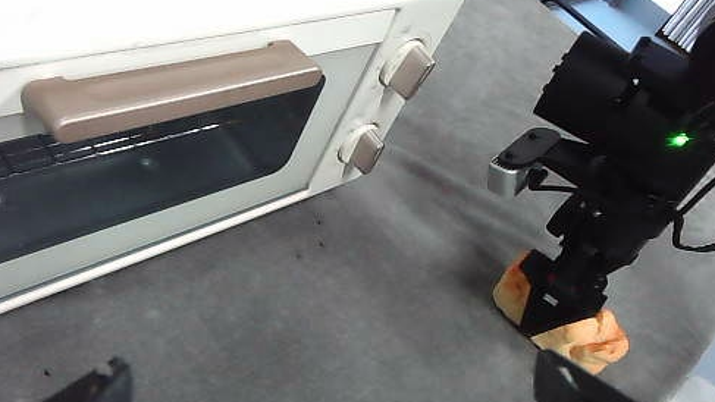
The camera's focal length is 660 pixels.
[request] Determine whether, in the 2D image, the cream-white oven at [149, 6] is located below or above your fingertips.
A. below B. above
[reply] B. above
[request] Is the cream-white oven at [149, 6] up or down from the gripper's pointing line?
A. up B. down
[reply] A. up
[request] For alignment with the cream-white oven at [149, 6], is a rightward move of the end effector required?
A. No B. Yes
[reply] A. No
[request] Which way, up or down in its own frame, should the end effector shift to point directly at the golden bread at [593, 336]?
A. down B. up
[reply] A. down
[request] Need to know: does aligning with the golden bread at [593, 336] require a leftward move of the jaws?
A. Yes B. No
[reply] B. No
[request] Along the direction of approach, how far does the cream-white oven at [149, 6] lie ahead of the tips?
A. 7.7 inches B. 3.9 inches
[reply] A. 7.7 inches
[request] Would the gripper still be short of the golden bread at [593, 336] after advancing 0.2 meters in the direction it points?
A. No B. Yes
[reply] B. Yes
